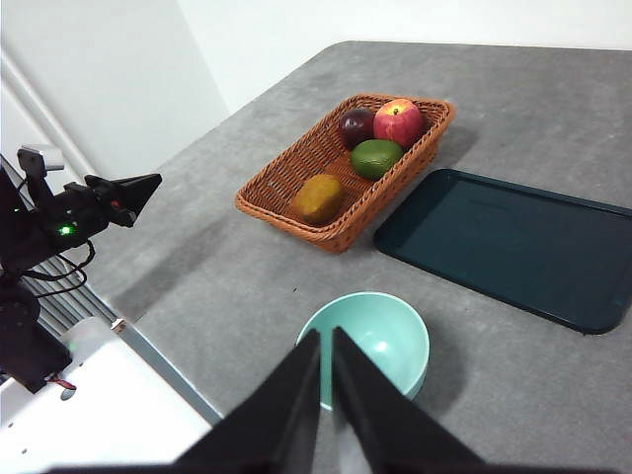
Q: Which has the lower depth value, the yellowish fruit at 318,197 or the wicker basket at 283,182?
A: the yellowish fruit
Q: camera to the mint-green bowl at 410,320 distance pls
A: 0.396 m
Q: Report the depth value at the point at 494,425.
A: 0.364 m
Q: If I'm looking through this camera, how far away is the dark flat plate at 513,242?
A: 0.487 m
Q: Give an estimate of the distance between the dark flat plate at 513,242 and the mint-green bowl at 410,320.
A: 0.173 m
